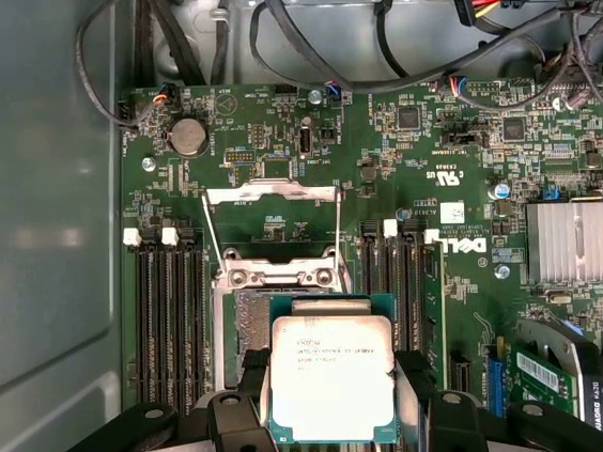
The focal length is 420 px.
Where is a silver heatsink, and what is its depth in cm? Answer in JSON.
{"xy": [574, 244], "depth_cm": 21.9}
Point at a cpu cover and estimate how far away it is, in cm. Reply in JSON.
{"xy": [272, 189], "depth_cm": 23.3}
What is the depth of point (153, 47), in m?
0.258
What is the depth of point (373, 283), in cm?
23.0
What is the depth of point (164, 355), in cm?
22.9
